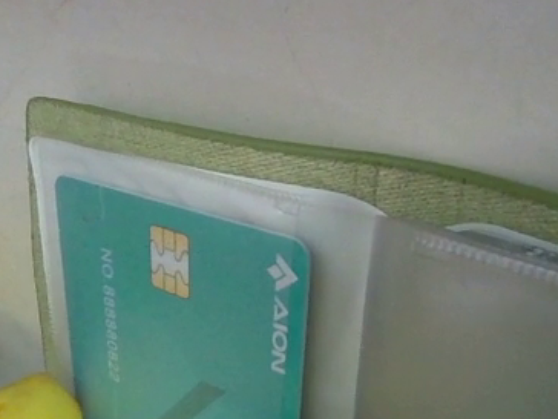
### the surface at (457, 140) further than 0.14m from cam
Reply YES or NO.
NO

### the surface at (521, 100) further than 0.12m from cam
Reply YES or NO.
NO

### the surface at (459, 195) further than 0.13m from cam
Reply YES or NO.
NO

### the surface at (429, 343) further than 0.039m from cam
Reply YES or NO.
YES

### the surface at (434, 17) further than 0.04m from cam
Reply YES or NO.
YES

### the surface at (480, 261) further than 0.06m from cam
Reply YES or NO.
YES

